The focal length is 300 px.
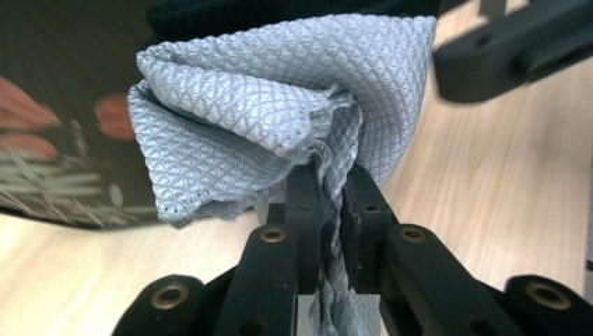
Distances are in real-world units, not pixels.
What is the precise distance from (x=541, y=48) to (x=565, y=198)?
0.487 feet

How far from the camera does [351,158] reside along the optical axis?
0.091 meters

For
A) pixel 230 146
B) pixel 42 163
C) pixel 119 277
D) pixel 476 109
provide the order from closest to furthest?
pixel 230 146
pixel 42 163
pixel 119 277
pixel 476 109

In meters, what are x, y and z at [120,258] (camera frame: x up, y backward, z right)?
(-0.046, -0.152, -0.089)

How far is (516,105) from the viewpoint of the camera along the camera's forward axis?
0.204 m

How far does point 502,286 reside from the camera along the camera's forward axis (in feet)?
0.517

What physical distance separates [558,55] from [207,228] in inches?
6.07

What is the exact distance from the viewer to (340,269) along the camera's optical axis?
0.087m

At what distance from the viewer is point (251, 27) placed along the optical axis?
0.222 feet

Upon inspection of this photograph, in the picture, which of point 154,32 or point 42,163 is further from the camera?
point 42,163

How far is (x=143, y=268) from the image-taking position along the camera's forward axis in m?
0.151

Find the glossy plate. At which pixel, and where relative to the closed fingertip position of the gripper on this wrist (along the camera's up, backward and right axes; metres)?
(63,105), offset (0.026, 0.026, -0.077)

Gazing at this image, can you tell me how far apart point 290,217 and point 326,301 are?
1.15 inches

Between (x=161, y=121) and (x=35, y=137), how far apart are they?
0.055 metres

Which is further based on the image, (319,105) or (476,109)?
(476,109)

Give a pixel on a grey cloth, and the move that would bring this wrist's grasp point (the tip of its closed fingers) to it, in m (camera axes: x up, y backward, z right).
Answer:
(280,91), offset (0.025, 0.044, -0.013)

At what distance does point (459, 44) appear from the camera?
0.257ft

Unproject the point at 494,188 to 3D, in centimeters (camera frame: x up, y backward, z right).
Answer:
(-1.2, -17.9, 11.7)

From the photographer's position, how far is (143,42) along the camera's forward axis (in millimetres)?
66
